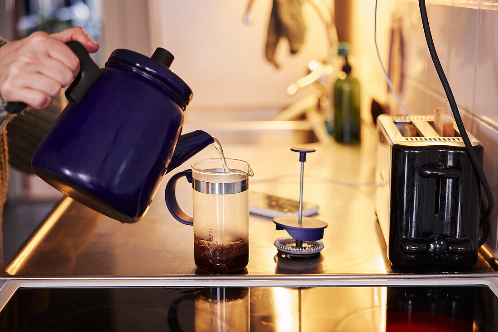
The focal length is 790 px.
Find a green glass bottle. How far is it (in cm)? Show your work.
Location: (347, 107)
Edges: (345, 57), (347, 143)
Size in pixels = √((347 − 345)² + (143 − 57)²) = 86 px
Real size ≈ 22.8 cm
Depth = focal length × real size ÷ size in pixels = 790 × 22.8 ÷ 86 = 209.4 cm
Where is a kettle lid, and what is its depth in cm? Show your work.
Location: (154, 69)
Edges: (116, 49), (192, 93)
Size in pixels = √((192 − 116)² + (93 − 49)²) = 88 px
Real size ≈ 11.0 cm
Depth = focal length × real size ÷ size in pixels = 790 × 11.0 ÷ 88 = 98.8 cm
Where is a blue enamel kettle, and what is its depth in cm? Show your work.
Location: (119, 133)
Edges: (80, 201), (165, 50)
Size in pixels = √((165 − 80)² + (201 − 50)²) = 173 px
Real size ≈ 21.6 cm
Depth = focal length × real size ÷ size in pixels = 790 × 21.6 ÷ 173 = 98.6 cm
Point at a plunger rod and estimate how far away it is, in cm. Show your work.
Location: (300, 202)
Edges: (299, 247), (303, 161)
Size in pixels = √((303 − 299)² + (247 − 161)²) = 86 px
Real size ≈ 13.3 cm
Depth = focal length × real size ÷ size in pixels = 790 × 13.3 ÷ 86 = 122.2 cm
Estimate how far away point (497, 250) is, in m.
1.173
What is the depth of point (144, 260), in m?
1.205
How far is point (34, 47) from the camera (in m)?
0.983
